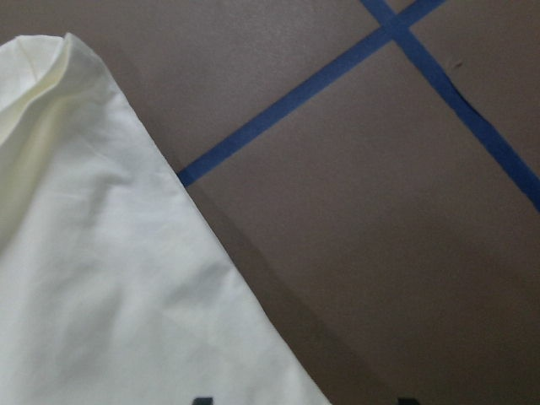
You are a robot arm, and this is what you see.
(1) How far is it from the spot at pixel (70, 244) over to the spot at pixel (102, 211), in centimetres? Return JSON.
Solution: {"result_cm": 2.3}
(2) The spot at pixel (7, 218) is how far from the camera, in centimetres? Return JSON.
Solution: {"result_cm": 21.1}
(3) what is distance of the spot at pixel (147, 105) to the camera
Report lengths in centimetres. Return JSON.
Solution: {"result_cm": 22.7}
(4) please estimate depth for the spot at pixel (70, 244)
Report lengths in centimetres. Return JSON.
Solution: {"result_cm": 20.6}
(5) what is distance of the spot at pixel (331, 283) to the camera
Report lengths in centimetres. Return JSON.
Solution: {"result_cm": 19.5}
